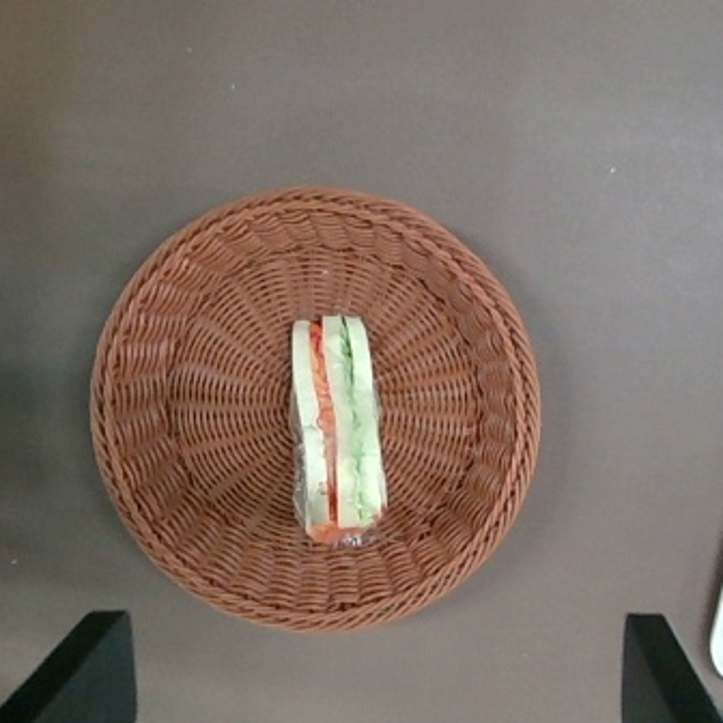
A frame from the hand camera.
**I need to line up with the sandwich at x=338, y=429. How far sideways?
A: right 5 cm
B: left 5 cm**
B

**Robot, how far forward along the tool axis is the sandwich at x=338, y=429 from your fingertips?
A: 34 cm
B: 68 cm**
A

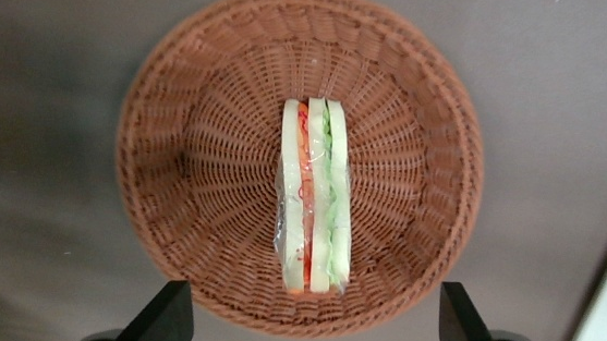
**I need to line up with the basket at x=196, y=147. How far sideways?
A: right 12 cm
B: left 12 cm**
B

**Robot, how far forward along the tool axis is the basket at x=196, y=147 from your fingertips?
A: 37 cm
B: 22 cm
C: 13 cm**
B

